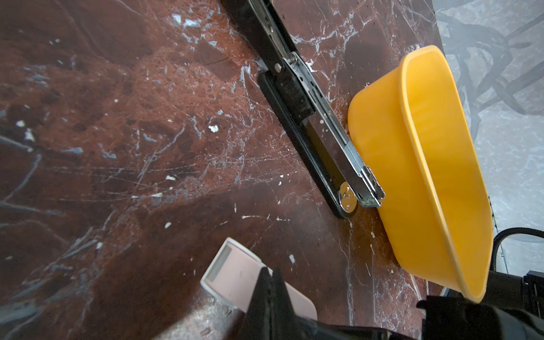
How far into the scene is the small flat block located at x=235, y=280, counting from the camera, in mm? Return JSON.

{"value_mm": 103}

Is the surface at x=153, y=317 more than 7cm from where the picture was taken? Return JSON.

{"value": true}

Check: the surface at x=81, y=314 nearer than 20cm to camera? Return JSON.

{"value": true}

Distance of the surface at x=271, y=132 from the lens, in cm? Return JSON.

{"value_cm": 16.1}

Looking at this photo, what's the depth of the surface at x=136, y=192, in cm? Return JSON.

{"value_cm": 10.6}

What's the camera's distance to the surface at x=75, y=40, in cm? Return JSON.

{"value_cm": 10.0}

